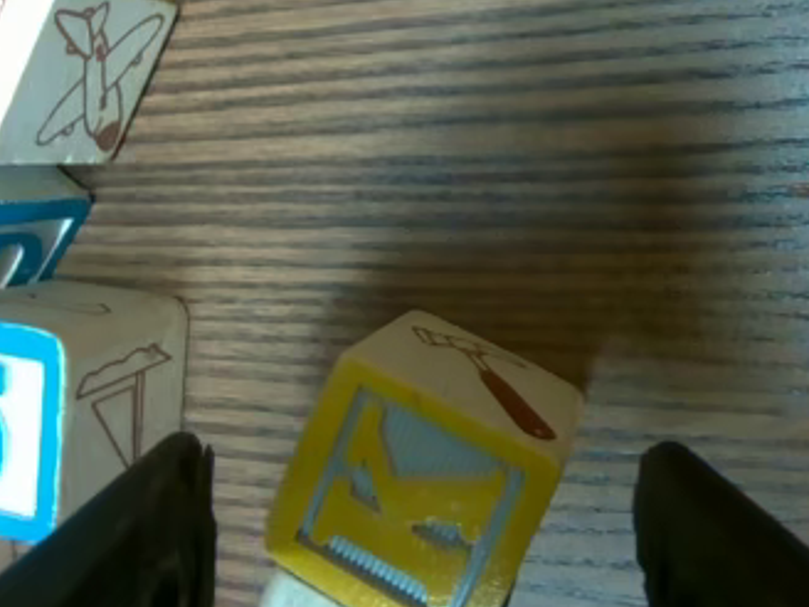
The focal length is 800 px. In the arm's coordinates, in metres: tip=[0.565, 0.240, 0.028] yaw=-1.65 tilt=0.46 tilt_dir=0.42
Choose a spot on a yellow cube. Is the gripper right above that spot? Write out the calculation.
Yellow cube: pixel (432, 452)
Going straight down, the gripper lands at: (442, 480)
Error right in the picture ≈ 0.000 m
Error up in the picture ≈ 0.004 m
Picture right, in the arm's axes = (cos(yaw), sin(yaw)) = (cos(-1.65), sin(-1.65)) = (-0.079, -0.997)
Picture up, in the arm's axes = (-sin(yaw), cos(yaw)) = (0.997, -0.079)
Move = error right × picture right + error up × picture up = 0.000 × (-0.079, -0.997) + 0.004 × (0.997, -0.079) = (0.004, 0.000) m
New position = tip + move = (0.565, 0.240) + (0.004, 0.000) = (0.569, 0.240) m
Length of the move = √(0.004² + 0.000²) = 0.004 m
Lined up (within 0.02 m)? 0.004 < 0.02, so yes
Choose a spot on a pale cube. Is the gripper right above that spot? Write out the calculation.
Pale cube: pixel (38, 366)
Going straight down, the gripper lands at: (442, 480)
Error right in the picture ≈ -0.058 m
Error up in the picture ≈ 0.009 m
Picture right, in the arm's axes = (cos(yaw), sin(yaw)) = (cos(-1.65), sin(-1.65)) = (-0.079, -0.997)
Picture up, in the arm's axes = (-sin(yaw), cos(yaw)) = (0.997, -0.079)
Move = error right × picture right + error up × picture up = -0.058 × (-0.079, -0.997) + 0.009 × (0.997, -0.079) = (0.014, 0.057) m
New position = tip + move = (0.565, 0.240) + (0.014, 0.057) = (0.579, 0.297) m
Length of the move = √(0.014² + 0.057²) = 0.059 m
Lined up (within 0.02 m)? 0.059 ≥ 0.02, so no
